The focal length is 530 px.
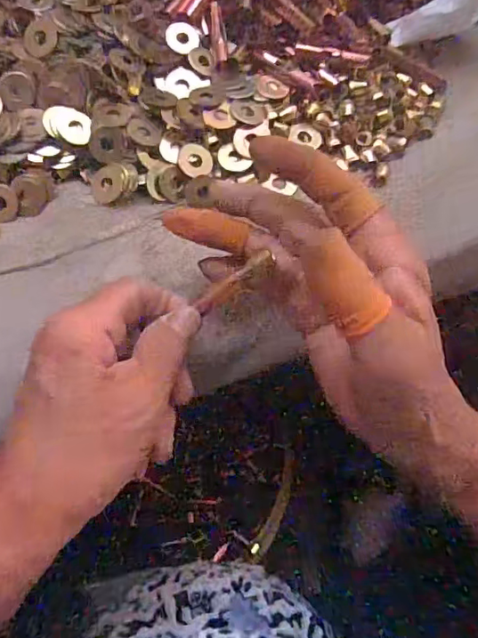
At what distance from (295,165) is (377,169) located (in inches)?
4.57

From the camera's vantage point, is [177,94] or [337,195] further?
[177,94]

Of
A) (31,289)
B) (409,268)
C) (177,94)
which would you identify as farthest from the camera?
(177,94)

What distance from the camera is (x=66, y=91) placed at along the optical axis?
0.925ft

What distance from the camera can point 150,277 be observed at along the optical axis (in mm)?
282

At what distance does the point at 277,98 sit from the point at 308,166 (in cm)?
12.0

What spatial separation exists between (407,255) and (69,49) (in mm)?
220

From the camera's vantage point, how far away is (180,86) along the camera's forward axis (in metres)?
0.306

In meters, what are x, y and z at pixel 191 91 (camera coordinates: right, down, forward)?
(-0.028, -0.137, 0.306)

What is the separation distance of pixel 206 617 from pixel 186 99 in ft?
0.940

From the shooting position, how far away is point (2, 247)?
277mm

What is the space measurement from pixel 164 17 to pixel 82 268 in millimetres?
169

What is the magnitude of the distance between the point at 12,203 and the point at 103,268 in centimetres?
6.5

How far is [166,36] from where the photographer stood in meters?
0.308

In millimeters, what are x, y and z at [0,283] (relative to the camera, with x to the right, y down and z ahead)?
(-126, -19, 270)

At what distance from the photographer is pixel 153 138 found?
296 mm

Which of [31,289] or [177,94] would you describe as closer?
[31,289]

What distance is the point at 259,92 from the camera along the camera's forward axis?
31.2 cm

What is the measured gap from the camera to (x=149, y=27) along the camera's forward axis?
12.10 inches

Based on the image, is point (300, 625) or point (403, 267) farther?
point (300, 625)

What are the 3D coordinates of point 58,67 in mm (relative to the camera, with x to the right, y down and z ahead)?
(-102, -143, 281)

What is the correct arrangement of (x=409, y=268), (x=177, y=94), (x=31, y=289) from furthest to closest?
1. (x=177, y=94)
2. (x=31, y=289)
3. (x=409, y=268)

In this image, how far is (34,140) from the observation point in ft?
0.913
